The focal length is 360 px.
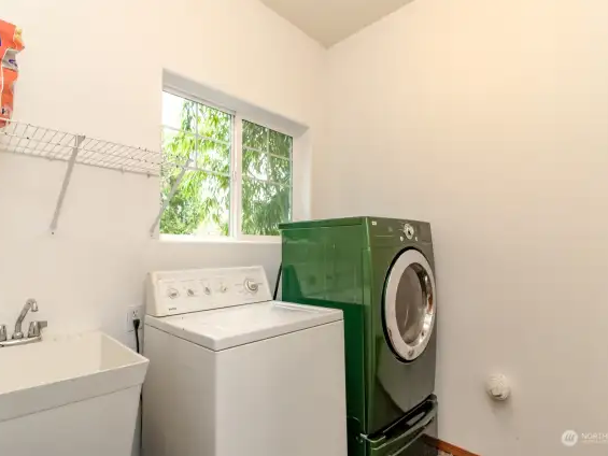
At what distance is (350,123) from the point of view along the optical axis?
253cm

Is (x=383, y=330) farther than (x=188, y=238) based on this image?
No

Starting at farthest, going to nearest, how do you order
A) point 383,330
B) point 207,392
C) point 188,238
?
point 188,238 → point 383,330 → point 207,392

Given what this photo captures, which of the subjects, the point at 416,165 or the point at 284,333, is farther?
the point at 416,165

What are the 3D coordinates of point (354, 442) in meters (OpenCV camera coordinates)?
(0.22, 0.94, 1.57)

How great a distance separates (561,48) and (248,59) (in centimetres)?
161

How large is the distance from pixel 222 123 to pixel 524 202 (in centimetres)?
173

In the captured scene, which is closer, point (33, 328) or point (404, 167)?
point (33, 328)

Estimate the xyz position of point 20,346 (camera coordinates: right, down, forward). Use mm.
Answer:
(-944, 396, 1172)

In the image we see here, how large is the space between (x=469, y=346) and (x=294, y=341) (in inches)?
44.2

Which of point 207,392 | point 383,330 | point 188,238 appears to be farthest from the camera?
point 188,238

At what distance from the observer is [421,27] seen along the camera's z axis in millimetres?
2189

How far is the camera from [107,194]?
1493 millimetres

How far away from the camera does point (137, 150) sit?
1.57m

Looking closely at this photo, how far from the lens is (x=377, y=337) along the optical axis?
158cm

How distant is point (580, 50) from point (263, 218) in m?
1.87

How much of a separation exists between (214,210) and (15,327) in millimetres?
1107

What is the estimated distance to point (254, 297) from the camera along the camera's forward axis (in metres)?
1.85

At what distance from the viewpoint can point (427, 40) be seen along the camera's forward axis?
2.16m

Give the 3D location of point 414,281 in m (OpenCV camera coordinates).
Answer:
(0.59, 0.28, 1.92)

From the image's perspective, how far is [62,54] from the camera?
1386 mm

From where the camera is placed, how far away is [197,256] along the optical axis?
5.99 ft

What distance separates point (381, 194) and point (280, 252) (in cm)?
76
